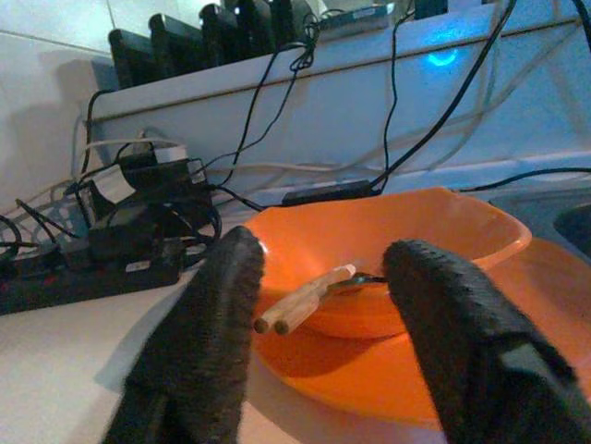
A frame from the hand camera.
I need to know which is nearer the camera, pixel 281,179 or the wooden chopsticks near 300,301.
Answer:
the wooden chopsticks near 300,301
how far is pixel 559,192 from the wooden chopsticks near 300,301 in real life
Report lengths in cm.
Answer:
41.6 centimetres
Could you estimate how far pixel 56,207 is from the camera (cm)?
Answer:
59.0 centimetres
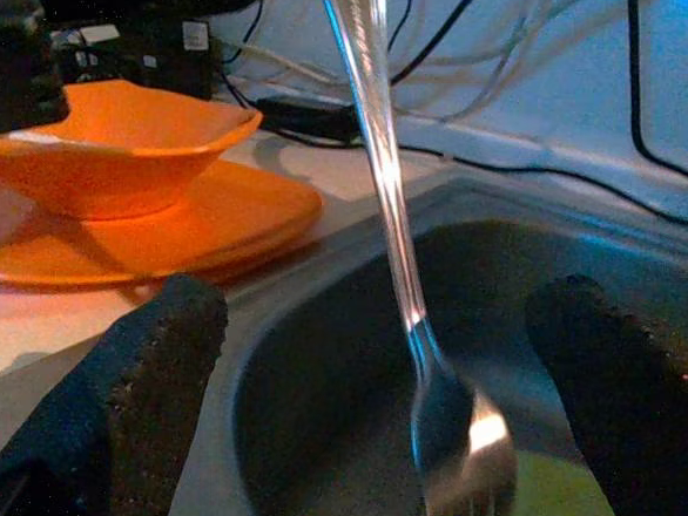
I need to know which is nearer the camera, pixel 422,99 or the plate near 150,231.
Answer:
the plate near 150,231
how far is the plate near 150,231 from pixel 514,75 in real life
Report lengths in cm.
Answer:
35.5 centimetres
Could you estimate how far pixel 514,75 is from the camera (cm)?
Answer:
44.0 centimetres
